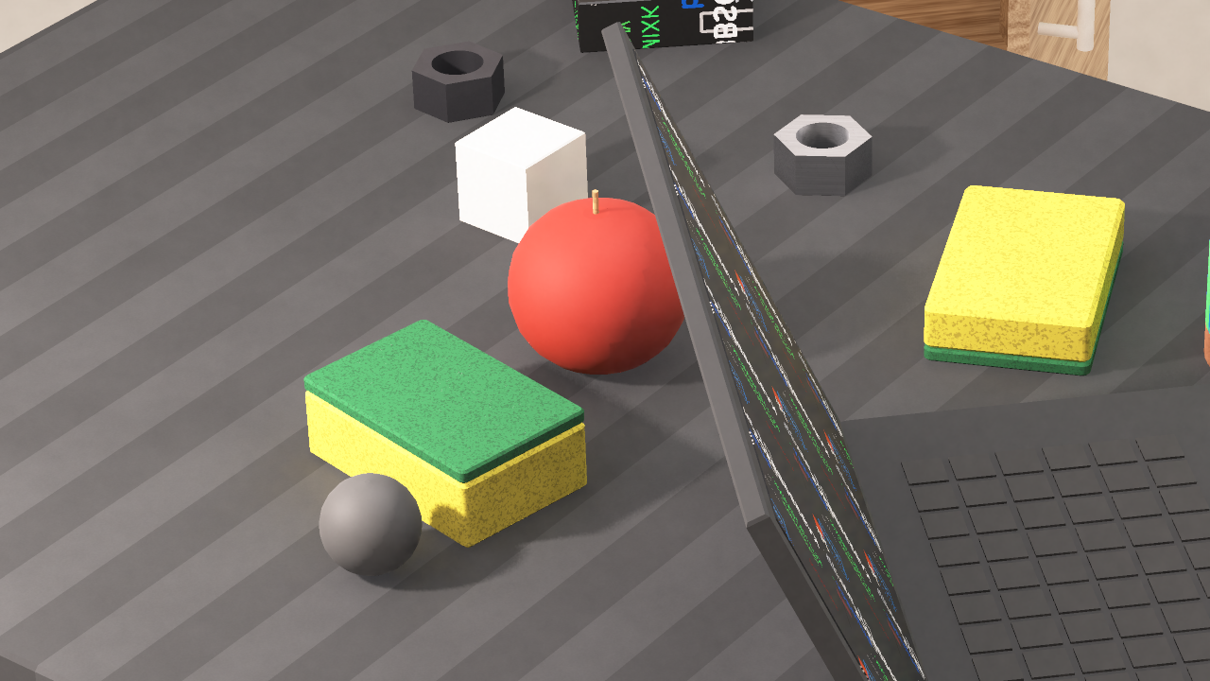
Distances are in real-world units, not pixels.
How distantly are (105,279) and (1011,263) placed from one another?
0.397m

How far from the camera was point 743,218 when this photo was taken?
1.764 m

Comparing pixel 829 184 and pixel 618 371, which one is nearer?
pixel 618 371

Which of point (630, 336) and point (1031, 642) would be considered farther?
point (630, 336)

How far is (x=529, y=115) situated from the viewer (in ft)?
5.793

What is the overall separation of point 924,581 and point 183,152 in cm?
49.3

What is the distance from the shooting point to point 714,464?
1.595m

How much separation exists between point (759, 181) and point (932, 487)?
0.915ft

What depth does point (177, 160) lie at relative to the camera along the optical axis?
1.826 meters

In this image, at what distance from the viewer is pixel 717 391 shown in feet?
4.168

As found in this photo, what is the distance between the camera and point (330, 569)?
1540mm

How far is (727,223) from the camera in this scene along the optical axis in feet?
4.994

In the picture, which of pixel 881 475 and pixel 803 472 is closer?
pixel 803 472

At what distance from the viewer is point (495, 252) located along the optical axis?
1.745m

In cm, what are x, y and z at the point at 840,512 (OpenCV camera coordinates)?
(8.5, 6.2, 142.1)

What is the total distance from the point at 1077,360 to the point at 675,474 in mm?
180

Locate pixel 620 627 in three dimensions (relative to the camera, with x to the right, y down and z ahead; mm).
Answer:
(6, 109, 1501)
